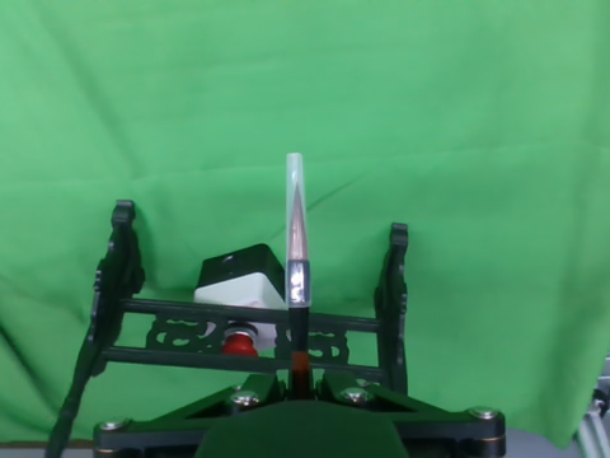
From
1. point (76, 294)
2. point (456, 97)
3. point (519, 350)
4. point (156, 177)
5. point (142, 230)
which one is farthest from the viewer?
point (519, 350)

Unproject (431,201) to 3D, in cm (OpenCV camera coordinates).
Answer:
(10.9, -2.4, 49.5)

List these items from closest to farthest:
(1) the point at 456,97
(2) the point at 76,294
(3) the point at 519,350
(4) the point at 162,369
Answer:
(1) the point at 456,97, (2) the point at 76,294, (3) the point at 519,350, (4) the point at 162,369

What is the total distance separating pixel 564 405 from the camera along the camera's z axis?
2.128 feet

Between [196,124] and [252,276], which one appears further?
[252,276]

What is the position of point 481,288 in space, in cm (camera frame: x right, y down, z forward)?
(17.6, 5.9, 57.2)

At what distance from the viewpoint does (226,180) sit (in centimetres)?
48.7

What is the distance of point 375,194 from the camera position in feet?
1.613

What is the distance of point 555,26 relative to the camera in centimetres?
38.4

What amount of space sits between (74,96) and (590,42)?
371 mm

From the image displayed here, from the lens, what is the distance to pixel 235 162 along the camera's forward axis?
0.472 metres

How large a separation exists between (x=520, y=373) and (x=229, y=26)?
514 mm

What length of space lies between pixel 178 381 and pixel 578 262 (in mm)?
472

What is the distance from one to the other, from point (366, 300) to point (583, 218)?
21.8 centimetres

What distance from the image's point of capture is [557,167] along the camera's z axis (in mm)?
465

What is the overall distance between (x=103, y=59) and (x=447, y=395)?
0.548m

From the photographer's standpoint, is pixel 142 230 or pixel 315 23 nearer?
pixel 315 23

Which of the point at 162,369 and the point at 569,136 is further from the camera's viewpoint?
the point at 162,369

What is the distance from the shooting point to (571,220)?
50.0cm

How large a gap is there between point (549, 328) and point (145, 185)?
1.433 ft

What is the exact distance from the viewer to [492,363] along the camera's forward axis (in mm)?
664

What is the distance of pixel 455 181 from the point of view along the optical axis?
47.9cm

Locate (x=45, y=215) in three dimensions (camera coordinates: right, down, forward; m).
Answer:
(-0.234, -0.012, 0.521)
